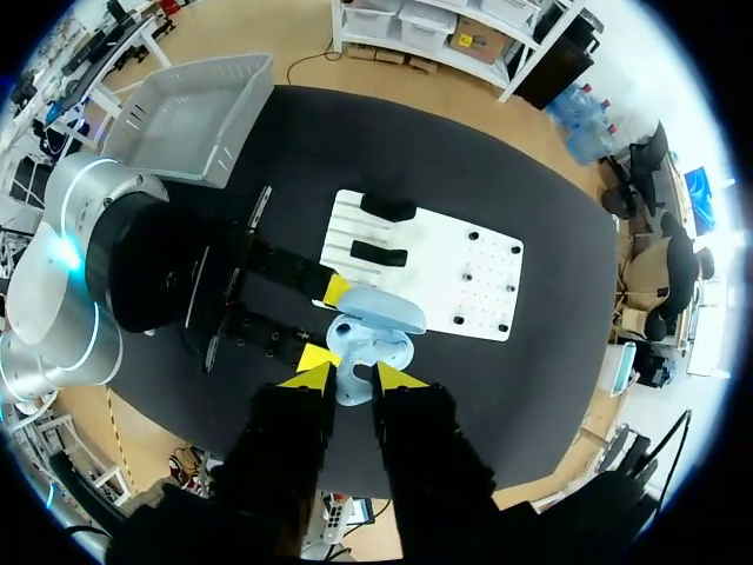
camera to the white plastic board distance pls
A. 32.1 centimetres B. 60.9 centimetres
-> A. 32.1 centimetres
